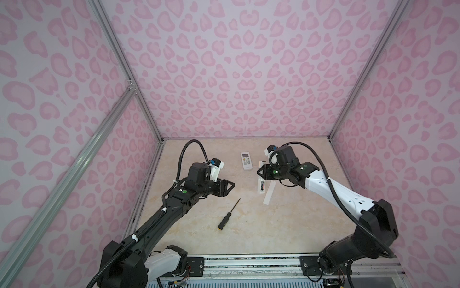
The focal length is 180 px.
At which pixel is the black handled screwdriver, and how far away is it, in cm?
(224, 221), 85.3 cm
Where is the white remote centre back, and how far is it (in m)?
(246, 159), 1.100 m
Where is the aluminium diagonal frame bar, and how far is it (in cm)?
(113, 114), 77.5 cm
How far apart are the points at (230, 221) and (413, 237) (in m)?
0.74
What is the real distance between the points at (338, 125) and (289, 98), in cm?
40.5
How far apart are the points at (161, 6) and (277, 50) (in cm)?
52.4
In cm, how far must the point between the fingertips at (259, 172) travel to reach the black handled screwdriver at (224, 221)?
28.7
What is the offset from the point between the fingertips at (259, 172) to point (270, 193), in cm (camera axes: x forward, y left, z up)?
12.1, -7.6, -12.5
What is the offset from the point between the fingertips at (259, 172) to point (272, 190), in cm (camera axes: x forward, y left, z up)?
12.7, -8.5, -11.3
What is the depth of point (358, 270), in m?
0.74
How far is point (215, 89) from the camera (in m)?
0.99
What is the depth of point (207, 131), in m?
1.22
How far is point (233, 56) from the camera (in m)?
0.87
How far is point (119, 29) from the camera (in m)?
0.77
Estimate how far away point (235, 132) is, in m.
1.23
